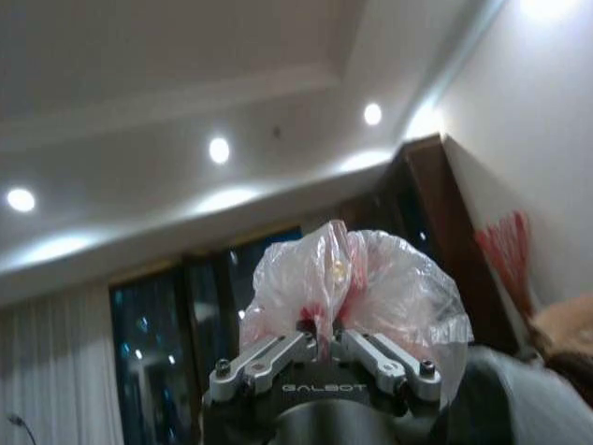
- estimated depth of the point at (86, 145): 2.23 meters
- the point at (566, 208) camera range: 2.01 meters
- farther of the point at (34, 31) and the point at (201, 223): the point at (201, 223)
- the point at (220, 216) observed depth: 3.32 meters
- the point at (162, 182) or the point at (541, 248) farther away: the point at (162, 182)
- the point at (201, 223) to the point at (566, 208) dist: 3.12 meters
- Euclidean the point at (220, 216)–the point at (541, 248): 2.86 meters
